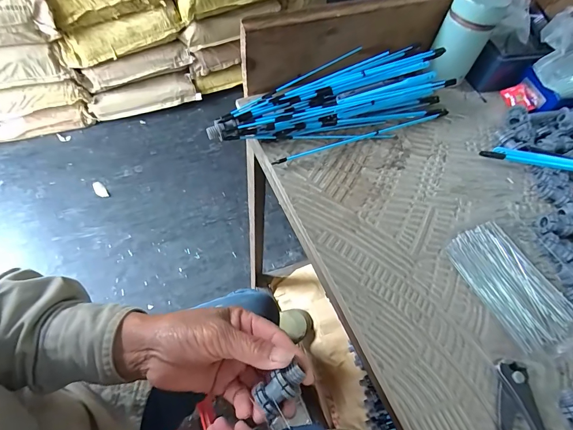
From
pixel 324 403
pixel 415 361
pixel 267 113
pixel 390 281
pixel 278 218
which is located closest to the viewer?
pixel 415 361

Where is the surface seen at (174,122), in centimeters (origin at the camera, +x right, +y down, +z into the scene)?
(-45.6, -37.8, 141.2)

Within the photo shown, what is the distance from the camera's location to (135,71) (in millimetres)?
1285

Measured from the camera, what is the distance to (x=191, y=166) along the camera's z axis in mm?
1330

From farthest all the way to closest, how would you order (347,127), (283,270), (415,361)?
1. (283,270)
2. (347,127)
3. (415,361)

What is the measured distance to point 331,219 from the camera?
0.377 metres

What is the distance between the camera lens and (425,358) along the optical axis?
0.309 m

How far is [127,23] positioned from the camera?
115.9 centimetres

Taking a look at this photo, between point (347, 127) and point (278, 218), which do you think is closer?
point (347, 127)

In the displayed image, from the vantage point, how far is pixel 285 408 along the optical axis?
24.8 centimetres

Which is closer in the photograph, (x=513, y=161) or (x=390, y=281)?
(x=390, y=281)

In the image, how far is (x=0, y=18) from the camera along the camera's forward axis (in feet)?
3.186

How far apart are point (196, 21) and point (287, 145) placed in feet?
3.412

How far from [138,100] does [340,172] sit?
1216 millimetres

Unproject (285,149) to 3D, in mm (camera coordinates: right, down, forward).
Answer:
(-2, -81, 424)

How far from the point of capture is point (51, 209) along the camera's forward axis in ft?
3.856

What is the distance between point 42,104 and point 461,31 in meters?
1.320

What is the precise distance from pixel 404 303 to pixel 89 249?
3.554ft

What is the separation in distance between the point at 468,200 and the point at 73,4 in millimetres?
1248

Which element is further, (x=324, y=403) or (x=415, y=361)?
(x=324, y=403)

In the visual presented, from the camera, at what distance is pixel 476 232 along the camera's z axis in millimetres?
380

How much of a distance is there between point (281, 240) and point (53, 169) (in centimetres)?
87.2

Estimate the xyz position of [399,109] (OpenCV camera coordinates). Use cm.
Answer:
(15.0, -14.1, 46.0)
